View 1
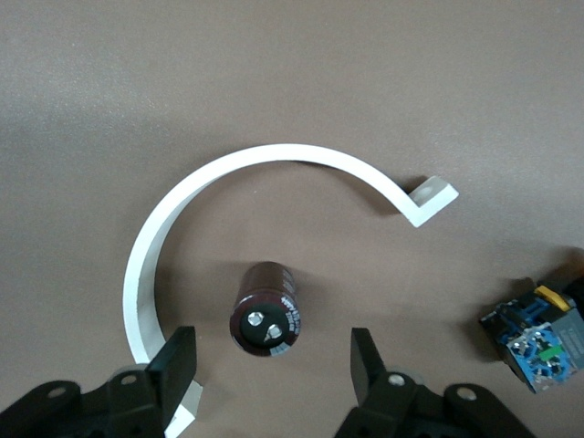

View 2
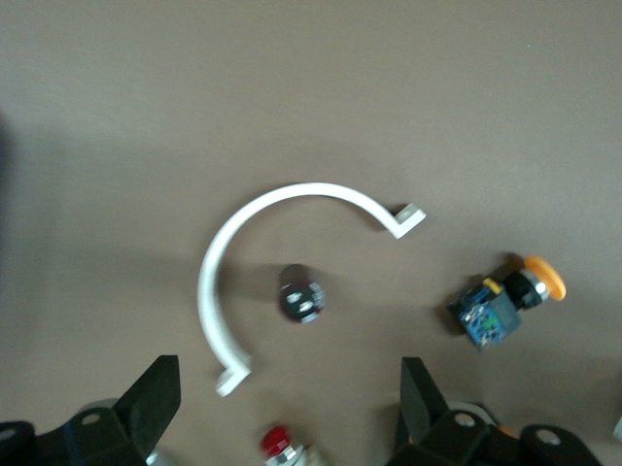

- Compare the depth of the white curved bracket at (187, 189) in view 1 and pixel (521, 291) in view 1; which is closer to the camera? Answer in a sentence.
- In the depth comparison of the white curved bracket at (187, 189) in view 1 and pixel (521, 291) in view 1, the closer one is the white curved bracket at (187, 189) in view 1.
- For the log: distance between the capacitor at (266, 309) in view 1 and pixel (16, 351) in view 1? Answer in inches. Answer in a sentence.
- A string stretched from the capacitor at (266, 309) in view 1 to pixel (16, 351) in view 1 would measure 6.2 in.
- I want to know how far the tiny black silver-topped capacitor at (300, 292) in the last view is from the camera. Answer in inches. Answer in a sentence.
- From the lens, the tiny black silver-topped capacitor at (300, 292) in the last view is about 9.7 in away.
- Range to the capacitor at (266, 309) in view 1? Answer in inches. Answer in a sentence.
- Along the camera's viewing axis, the capacitor at (266, 309) in view 1 is 5.8 in out.
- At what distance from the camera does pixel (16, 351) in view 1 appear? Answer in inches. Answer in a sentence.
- The camera sees pixel (16, 351) in view 1 at a depth of 7.8 in.
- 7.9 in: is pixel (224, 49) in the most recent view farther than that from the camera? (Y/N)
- Y.
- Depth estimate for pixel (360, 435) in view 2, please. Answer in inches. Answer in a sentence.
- By my estimate, pixel (360, 435) in view 2 is 12.6 in from the camera.
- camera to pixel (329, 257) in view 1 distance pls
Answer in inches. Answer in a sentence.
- Looking through the camera, pixel (329, 257) in view 1 is about 7.6 in away.
